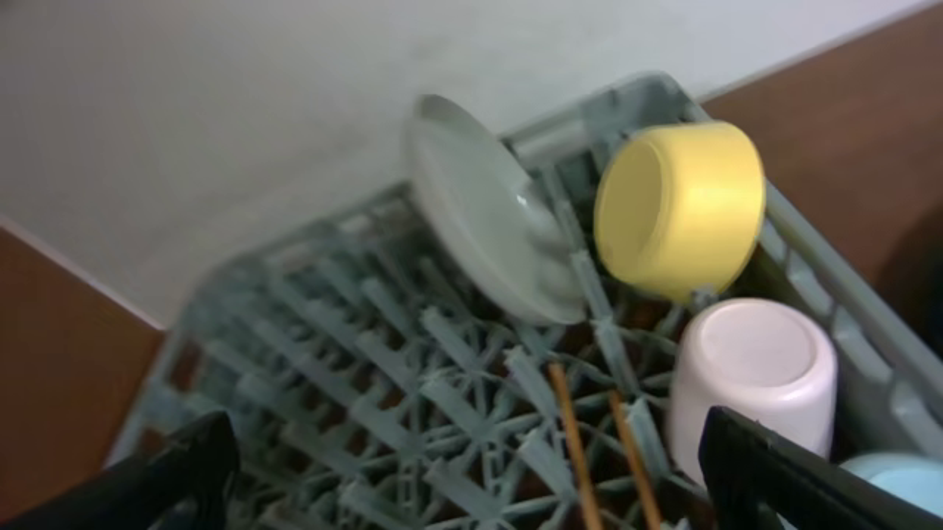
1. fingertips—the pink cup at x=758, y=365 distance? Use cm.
15.7 centimeters
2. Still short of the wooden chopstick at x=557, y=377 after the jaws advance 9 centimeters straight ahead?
Yes
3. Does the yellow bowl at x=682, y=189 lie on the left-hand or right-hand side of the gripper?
Right
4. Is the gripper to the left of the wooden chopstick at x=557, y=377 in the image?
Yes
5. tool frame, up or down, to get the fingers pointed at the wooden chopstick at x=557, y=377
Down
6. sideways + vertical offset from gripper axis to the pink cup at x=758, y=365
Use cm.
11.9 centimeters right and 5.2 centimeters down
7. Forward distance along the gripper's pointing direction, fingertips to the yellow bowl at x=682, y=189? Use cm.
18.4 centimeters
